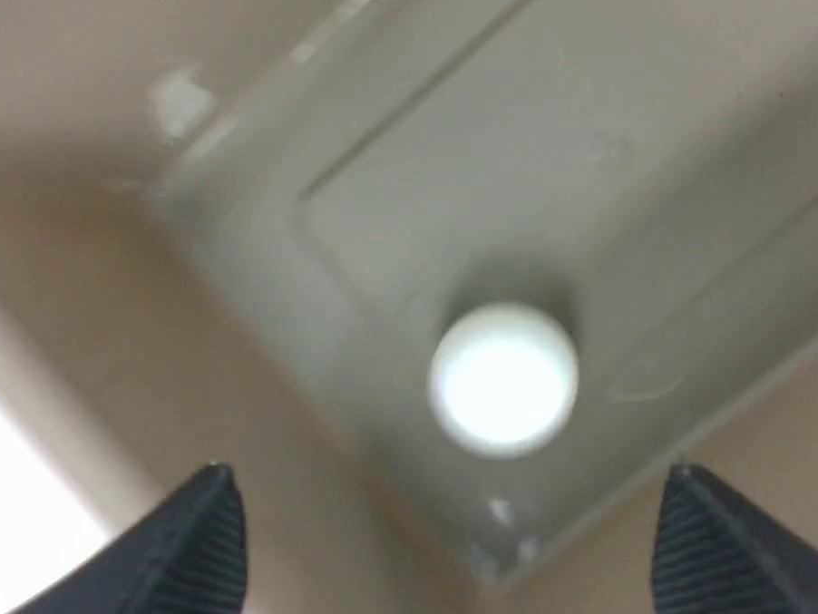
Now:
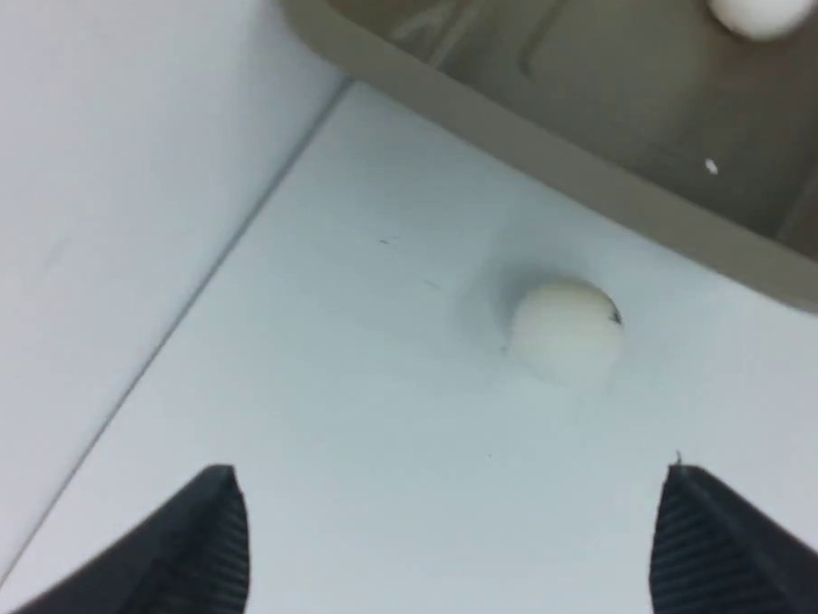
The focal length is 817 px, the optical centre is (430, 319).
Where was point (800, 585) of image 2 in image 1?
on the gripper
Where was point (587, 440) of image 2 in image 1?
out of view
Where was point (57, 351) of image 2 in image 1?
out of view
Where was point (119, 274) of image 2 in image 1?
out of view
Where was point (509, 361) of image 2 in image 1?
hidden
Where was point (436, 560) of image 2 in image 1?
out of view
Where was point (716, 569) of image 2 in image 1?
on the gripper
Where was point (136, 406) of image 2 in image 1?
out of view
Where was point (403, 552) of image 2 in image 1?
out of view
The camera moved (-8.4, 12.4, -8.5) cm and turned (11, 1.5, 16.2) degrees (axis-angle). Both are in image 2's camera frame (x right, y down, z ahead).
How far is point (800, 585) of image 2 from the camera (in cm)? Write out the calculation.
Same point in image 1: it moves with the camera, so can't triangulate
Depth ≈ 8.3 cm
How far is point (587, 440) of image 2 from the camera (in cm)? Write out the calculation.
Same point in image 1: out of view, so can't triangulate
Depth ≈ 31.4 cm
